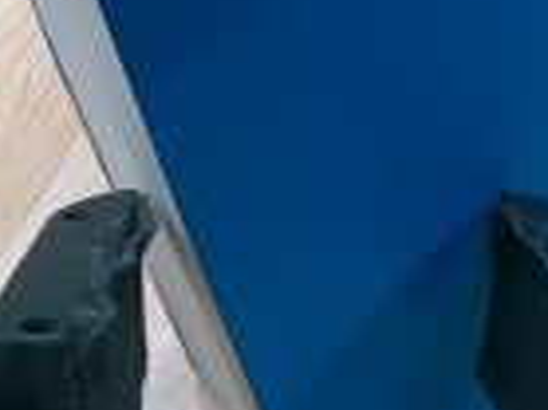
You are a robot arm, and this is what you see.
Question: What's the camera's distance to the blue cover at (534, 5), in centimeters? Roughly is fine. Just the number.
Answer: 9

Question: What's the camera's distance to the spot at (482, 187), in centimeters? Roughly is fine. Just the number.
Answer: 9

Question: I want to know how far the blue cover at (534, 5) is from the spot at (415, 266). Use centimeters. Roughly is fine. Just the number.
Answer: 3

Question: depth from camera for the spot at (104, 214)
Use centimeters. Roughly is fine. Just the number.
Answer: 9

Question: Between the spot at (482, 187) and the spot at (104, 214), what's the distance, in centimeters? Roughly is fine. Just the number.
Answer: 4

Question: Given the spot at (206, 356) and the spot at (76, 325), return the one farther from the camera.
Answer: spot at (206, 356)

